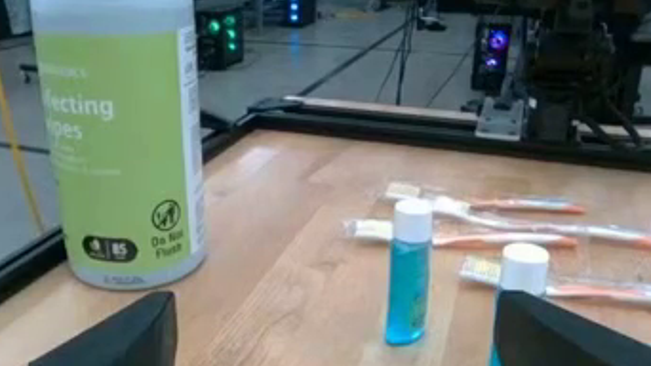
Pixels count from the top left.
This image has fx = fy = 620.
Question: Give me the direct distance from the spot at (497,174) to the spot at (204,130). (in mm) Number only.
Answer: 341

Question: Note to self: check how much farther the spot at (497,174) is from the camera than the spot at (149,25). (in mm) Number only.
Answer: 298

Question: Between the spot at (48,195) and the spot at (440,145), which is further from where the shot was taken?
Answer: spot at (48,195)

Question: How much is the distance from the spot at (149,25) to the spot at (48,195)? (in mm) Number only.
Answer: 2536

